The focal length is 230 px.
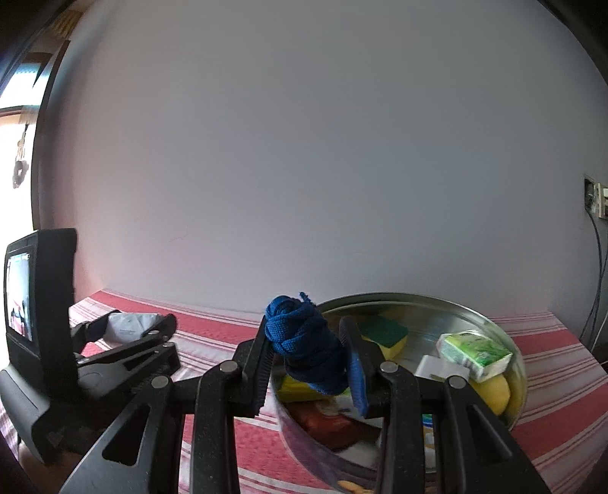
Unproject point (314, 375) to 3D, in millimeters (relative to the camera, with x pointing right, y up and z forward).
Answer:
(5, -53, 97)

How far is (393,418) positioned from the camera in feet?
0.174

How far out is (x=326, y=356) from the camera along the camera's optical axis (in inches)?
3.85

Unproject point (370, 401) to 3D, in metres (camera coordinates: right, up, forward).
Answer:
(0.022, -0.048, 0.066)

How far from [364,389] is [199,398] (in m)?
0.056

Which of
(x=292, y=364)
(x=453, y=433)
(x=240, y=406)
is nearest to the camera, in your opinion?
(x=453, y=433)

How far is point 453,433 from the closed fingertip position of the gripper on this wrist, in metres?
0.097

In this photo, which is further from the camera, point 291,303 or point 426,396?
point 291,303

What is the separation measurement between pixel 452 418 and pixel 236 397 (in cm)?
7.2

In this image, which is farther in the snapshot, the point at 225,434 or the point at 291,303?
the point at 291,303

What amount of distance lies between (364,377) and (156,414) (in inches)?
2.83

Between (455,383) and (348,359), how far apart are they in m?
0.048

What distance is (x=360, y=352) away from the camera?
89 mm

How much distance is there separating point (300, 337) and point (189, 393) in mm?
50

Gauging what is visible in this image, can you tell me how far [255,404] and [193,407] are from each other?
0.075ft

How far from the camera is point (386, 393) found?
0.225ft

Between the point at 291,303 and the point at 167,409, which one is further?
the point at 291,303

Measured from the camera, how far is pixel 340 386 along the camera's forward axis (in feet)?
0.332

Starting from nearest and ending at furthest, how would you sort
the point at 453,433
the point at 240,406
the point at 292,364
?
the point at 453,433
the point at 240,406
the point at 292,364

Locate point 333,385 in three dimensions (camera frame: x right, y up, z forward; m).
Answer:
(0.014, -0.061, 0.101)

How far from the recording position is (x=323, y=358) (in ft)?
0.319

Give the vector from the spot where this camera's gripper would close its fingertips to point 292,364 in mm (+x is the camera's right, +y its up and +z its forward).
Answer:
(-6, -12, -30)

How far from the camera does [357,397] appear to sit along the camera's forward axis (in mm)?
76

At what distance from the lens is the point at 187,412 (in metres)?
0.064

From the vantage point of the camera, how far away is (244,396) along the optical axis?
0.226 feet

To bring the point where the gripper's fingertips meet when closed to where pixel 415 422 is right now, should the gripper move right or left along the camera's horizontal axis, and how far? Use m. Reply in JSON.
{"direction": "right", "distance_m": 0.031}
